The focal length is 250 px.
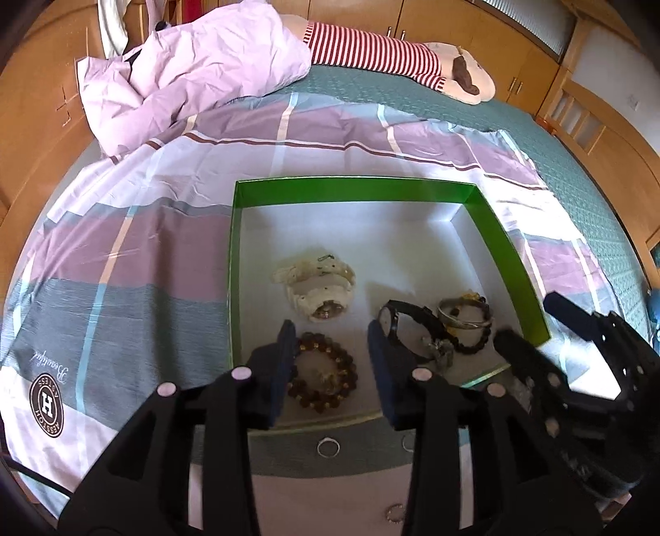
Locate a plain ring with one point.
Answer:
(328, 447)

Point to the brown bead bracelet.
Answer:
(323, 378)

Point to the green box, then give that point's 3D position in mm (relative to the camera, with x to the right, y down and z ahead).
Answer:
[351, 188], at (21, -75, 248)

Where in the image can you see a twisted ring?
(395,514)

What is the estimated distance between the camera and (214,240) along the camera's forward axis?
26.2 centimetres

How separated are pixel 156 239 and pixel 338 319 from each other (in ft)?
0.705

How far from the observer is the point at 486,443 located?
0.047 m

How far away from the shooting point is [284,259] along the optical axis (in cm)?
26.2

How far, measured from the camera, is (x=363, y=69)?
717mm

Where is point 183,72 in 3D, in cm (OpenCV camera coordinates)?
(-30.1, -39.1, 34.4)

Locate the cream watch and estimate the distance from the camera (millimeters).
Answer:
(318, 287), 215 millimeters

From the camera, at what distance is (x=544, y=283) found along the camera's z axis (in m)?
0.298

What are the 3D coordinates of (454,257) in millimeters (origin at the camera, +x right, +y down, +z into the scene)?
(157, -7, 294)

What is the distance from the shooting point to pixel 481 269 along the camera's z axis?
0.275 metres

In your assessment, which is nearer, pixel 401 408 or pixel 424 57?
pixel 401 408

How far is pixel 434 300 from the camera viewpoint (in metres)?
0.259

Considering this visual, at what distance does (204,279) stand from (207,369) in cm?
9.2

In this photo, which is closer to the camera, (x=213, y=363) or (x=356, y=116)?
(x=213, y=363)

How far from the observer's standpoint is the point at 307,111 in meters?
0.442

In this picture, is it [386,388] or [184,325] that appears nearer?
[386,388]

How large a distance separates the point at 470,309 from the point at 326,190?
208 millimetres

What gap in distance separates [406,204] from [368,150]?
0.164m

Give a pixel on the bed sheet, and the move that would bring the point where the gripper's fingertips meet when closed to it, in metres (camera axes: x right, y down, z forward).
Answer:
(124, 231), offset (-0.270, -0.076, 0.121)
